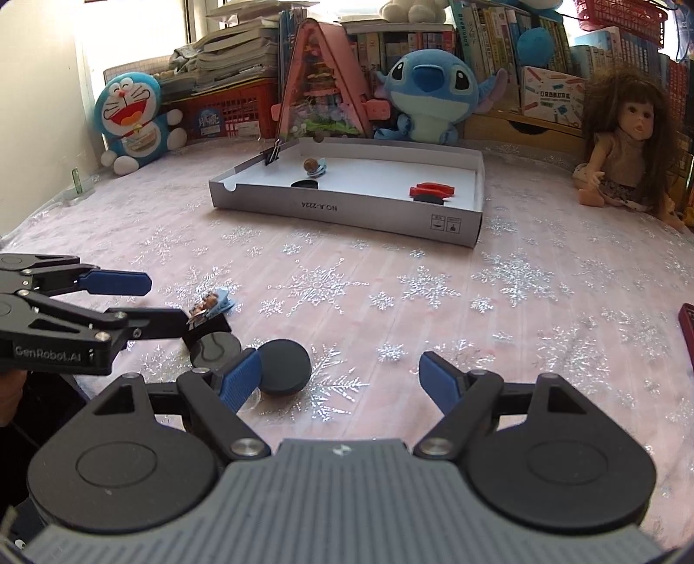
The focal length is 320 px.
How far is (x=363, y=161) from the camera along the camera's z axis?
484 millimetres

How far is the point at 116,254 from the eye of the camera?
0.30 m

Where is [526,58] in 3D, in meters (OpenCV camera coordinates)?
(0.329, -0.391, 0.411)

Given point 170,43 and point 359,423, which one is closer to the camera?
point 359,423

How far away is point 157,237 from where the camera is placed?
325 mm

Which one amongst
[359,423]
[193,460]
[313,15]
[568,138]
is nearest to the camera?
[193,460]

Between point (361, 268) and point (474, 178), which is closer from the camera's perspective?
point (361, 268)

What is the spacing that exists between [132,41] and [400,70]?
2.481ft

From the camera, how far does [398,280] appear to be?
246 millimetres

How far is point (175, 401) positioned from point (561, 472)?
0.312 ft

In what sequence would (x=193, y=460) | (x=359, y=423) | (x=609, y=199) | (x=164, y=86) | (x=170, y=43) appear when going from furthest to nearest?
(x=170, y=43)
(x=164, y=86)
(x=609, y=199)
(x=359, y=423)
(x=193, y=460)

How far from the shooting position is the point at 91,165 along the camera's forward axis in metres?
0.56

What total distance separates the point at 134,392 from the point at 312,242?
9.20 inches

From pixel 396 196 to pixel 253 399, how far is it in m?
0.28

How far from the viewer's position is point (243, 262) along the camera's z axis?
276 mm

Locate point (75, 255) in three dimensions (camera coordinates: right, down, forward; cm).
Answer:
(-34.8, -2.7, 31.4)

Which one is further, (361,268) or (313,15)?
(313,15)

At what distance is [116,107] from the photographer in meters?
0.52

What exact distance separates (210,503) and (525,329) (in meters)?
0.21

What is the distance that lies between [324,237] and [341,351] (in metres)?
0.14

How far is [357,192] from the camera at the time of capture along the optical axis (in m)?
0.38

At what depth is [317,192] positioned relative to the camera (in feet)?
1.00

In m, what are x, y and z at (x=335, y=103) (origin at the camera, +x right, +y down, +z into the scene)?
(-0.012, -0.292, 0.491)
